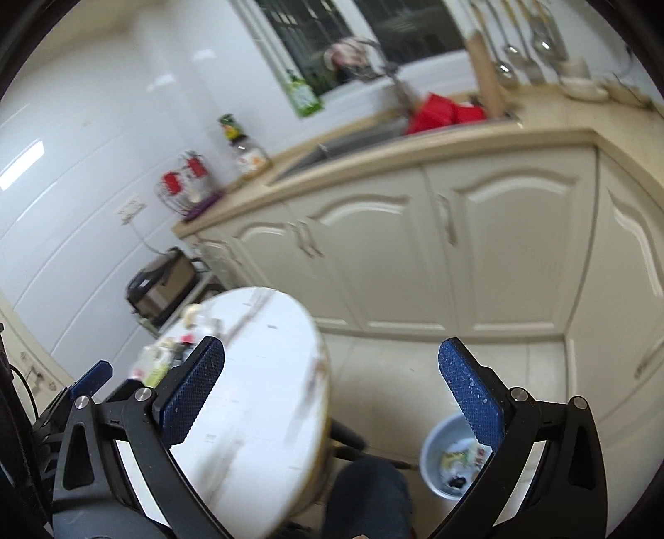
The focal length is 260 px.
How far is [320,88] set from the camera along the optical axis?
3.341ft

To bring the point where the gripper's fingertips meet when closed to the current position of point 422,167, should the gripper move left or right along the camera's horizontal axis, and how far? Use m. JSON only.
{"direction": "right", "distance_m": 0.200}

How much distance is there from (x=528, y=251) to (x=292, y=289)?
0.889 m

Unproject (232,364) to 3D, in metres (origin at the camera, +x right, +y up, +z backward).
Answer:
(-0.150, -0.150, -0.358)

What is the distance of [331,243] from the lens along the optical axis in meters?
0.795

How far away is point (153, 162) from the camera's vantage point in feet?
3.589

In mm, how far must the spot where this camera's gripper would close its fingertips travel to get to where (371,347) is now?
1060

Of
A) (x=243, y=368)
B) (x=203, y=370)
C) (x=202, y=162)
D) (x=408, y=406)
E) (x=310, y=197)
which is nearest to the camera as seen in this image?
(x=203, y=370)

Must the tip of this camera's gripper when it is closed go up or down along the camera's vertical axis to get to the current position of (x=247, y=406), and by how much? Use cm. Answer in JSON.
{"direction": "down", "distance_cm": 14.0}

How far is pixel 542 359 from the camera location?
666 millimetres

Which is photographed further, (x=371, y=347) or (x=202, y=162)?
(x=202, y=162)

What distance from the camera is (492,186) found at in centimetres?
45.6

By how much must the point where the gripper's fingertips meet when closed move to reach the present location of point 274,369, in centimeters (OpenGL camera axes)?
(-7.3, -9.8, -18.3)

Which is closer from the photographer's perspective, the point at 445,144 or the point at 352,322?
the point at 445,144

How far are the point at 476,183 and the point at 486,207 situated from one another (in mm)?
66

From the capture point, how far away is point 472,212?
0.520 meters

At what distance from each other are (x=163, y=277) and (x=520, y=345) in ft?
4.801

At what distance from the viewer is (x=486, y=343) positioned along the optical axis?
854mm

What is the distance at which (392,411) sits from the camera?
2.755 ft

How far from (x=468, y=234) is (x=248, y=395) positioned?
57.9 cm

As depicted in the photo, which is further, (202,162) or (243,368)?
(202,162)

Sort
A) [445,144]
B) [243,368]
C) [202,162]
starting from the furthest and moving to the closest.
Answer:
[202,162], [445,144], [243,368]

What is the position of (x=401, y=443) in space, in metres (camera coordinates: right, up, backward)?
(0.253, -0.621, -0.721)

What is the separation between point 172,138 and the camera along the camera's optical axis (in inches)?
45.91

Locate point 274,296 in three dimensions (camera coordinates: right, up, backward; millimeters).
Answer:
(-99, -53, -452)

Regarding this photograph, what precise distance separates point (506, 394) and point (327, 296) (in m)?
0.956

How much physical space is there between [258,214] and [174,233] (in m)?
0.713
